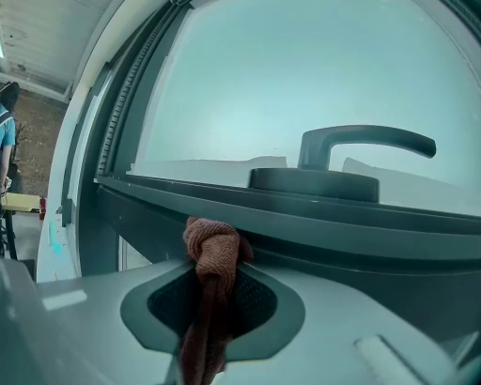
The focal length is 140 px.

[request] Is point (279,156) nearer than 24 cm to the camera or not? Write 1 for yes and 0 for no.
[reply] 1
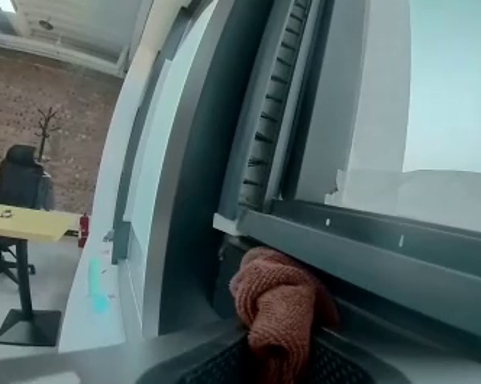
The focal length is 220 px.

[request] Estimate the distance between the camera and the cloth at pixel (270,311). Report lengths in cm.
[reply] Relative to the camera, the cloth at pixel (270,311) sits at a depth of 8.1 cm.
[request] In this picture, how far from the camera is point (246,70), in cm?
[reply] The camera is separated from point (246,70) by 16.4 cm.
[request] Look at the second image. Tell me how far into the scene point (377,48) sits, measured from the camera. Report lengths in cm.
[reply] The range from the camera to point (377,48) is 15.8 cm.
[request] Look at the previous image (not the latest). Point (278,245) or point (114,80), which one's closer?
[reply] The nearer to the camera, of point (114,80) and point (278,245), is point (278,245).
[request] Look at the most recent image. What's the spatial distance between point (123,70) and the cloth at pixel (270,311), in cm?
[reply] Going straight from point (123,70) to the cloth at pixel (270,311) covers 394.0 cm.
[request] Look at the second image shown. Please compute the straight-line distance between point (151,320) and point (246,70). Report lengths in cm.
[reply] A straight line from point (151,320) to point (246,70) would be 22.1 cm long.
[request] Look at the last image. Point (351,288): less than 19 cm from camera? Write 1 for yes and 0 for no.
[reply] 1
